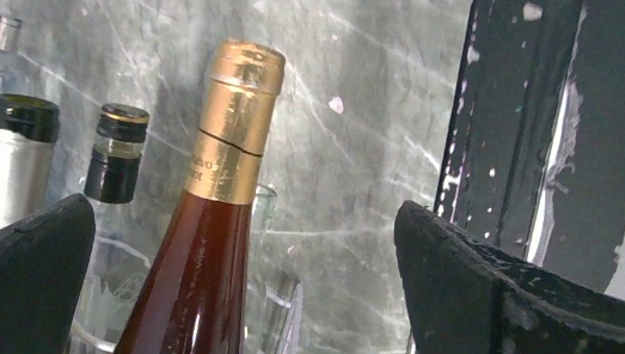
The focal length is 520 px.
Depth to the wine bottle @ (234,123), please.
195 millimeters
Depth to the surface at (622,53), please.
322 millimeters
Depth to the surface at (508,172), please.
342 millimeters
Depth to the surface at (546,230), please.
347 millimeters
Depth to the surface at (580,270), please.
351 millimeters
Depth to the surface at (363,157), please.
344 millimeters
